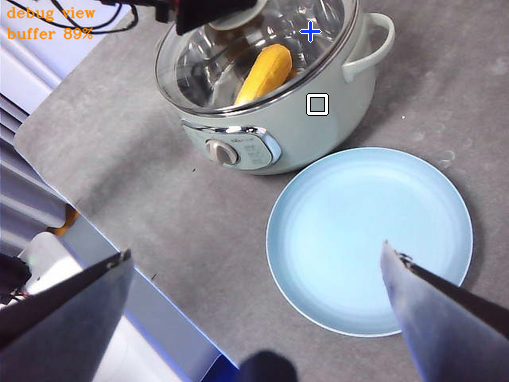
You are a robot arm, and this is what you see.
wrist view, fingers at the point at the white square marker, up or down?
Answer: Up
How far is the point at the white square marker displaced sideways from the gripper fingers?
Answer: Right: 58 mm
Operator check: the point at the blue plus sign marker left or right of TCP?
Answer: Right
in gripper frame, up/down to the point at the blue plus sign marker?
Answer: Up: 94 mm
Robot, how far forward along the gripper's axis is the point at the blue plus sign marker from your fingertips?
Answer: Approx. 401 mm
